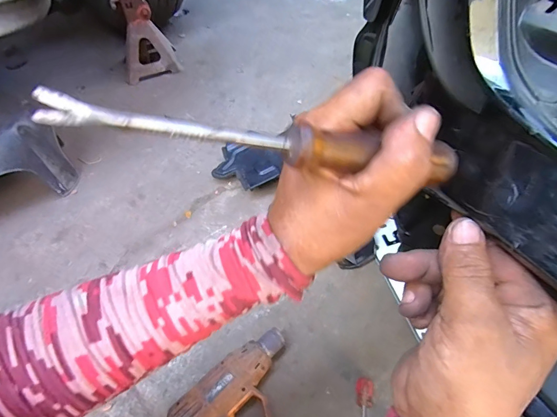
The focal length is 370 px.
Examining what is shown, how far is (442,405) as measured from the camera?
17.6cm

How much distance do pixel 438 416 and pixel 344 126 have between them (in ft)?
0.49

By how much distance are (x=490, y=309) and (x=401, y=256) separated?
4.9 centimetres

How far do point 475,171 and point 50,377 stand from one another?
0.27 metres

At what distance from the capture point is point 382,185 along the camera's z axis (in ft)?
0.60

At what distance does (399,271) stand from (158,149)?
941 millimetres

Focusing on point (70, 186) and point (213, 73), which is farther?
point (213, 73)

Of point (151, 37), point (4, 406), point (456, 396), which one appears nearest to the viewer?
point (456, 396)

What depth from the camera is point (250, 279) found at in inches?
8.56

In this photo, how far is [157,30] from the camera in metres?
1.28

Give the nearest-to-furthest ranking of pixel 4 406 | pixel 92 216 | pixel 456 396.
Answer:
pixel 456 396
pixel 4 406
pixel 92 216

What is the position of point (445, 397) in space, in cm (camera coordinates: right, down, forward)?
(7.9, 9.0, 17.5)

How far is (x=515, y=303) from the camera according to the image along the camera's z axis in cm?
19.0

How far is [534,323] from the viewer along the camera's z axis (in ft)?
0.60

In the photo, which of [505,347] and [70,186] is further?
[70,186]

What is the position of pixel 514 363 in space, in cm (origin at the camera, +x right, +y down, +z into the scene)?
(11.0, 7.2, 17.3)

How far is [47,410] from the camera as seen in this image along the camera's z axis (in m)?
0.20

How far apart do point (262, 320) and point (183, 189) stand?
442 millimetres

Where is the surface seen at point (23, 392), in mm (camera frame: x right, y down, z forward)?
(-141, 101, 195)

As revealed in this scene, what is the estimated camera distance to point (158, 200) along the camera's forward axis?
966mm

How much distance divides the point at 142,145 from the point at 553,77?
1.00 metres

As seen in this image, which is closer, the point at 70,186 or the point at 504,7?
the point at 504,7

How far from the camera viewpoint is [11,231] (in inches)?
36.10
